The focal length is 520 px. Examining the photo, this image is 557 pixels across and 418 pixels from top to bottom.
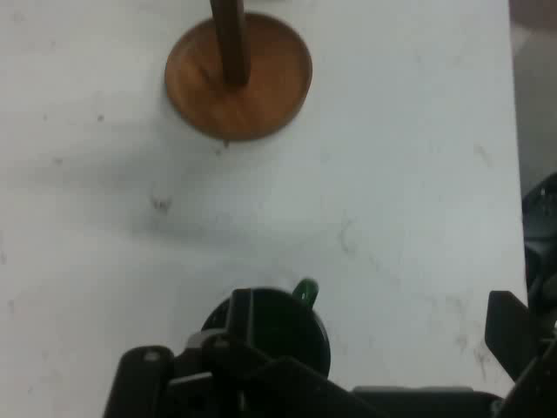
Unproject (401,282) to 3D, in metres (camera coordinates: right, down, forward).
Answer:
(0.106, 0.064, 0.455)

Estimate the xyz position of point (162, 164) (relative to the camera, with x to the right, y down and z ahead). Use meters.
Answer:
(-0.114, -0.043, 0.514)

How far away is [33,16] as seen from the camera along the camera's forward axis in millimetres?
601

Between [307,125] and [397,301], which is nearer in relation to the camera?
[397,301]

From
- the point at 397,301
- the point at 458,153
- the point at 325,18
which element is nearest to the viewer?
the point at 397,301

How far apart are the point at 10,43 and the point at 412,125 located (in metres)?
0.44

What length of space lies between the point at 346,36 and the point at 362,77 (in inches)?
2.24

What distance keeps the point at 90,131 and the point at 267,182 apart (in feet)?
0.62

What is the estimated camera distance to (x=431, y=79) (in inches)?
21.28

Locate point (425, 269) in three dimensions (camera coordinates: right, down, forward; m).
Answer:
(0.127, 0.053, 0.459)

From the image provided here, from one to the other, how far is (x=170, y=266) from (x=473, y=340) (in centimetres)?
26.4

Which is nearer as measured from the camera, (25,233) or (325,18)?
(25,233)

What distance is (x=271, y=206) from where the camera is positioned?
0.49 meters

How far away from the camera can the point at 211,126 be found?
518mm

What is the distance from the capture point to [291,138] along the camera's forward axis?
0.52 metres

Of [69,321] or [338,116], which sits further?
[338,116]

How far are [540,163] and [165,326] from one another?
1039 mm

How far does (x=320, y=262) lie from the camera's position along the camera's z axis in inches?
18.34

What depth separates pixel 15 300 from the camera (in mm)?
465

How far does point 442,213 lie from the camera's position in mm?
480

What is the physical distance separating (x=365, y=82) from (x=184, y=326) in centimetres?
30.1

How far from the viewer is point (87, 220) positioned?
0.49 metres

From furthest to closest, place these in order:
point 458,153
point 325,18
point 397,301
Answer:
1. point 325,18
2. point 458,153
3. point 397,301
